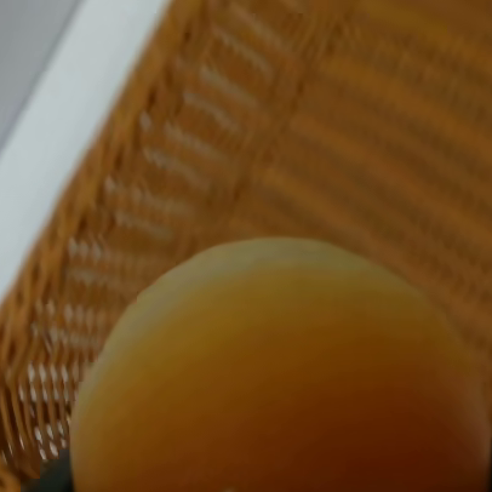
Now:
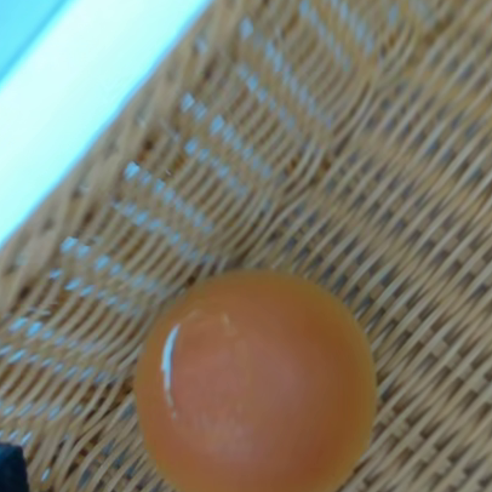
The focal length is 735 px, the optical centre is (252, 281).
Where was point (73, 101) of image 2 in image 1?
[100, 74]
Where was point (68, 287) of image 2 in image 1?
[115, 217]
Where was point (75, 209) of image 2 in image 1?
[108, 156]
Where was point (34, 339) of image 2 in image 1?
[98, 260]
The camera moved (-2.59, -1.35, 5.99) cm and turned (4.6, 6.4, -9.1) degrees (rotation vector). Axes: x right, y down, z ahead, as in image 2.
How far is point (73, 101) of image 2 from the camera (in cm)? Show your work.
Match in image 1: (100, 74)
Lens distortion: small
With the camera's turn undone = (100, 74) rotated by (-4.6, -6.4, 9.1) degrees = (47, 104)
Disparity in x = 47 - 73 = -26 px
Pixels from centre = 47 - 252 = -205 px
Depth = (focal length * move right - pixels from centre * move ahead) / disparity = (735 * (-2.59) - (-205) * 5.99) / (-26) = (-1903.65 - (-1227.95)) / (-26) = -675.7 / (-26) = 26.0 cm
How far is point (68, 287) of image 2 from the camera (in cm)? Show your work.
Match in image 1: (115, 217)
Lens distortion: small
With the camera's turn undone = (115, 217) rotated by (-4.6, -6.4, 9.1) degrees = (37, 247)
Disparity in y = 247 - 287 = -40 px
Pixels from centre = 247 - 281 = -34 px
Depth = (focal length * move down - pixels from centre * move ahead) / disparity = (735 * (-1.35) - (-34) * 5.99) / (-40) = (-992.25 - (-203.66)) / (-40) = -788.59 / (-40) = 19.7 cm
